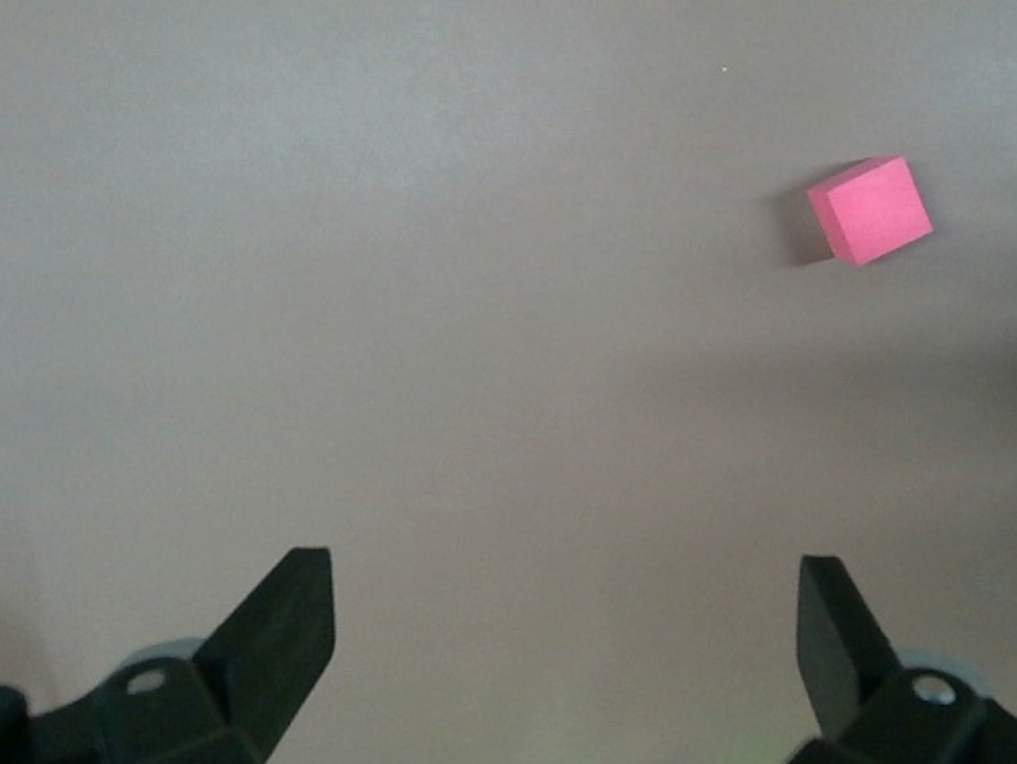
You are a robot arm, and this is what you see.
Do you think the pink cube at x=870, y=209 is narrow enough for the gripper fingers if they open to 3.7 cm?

No

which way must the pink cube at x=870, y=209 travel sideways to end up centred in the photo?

left

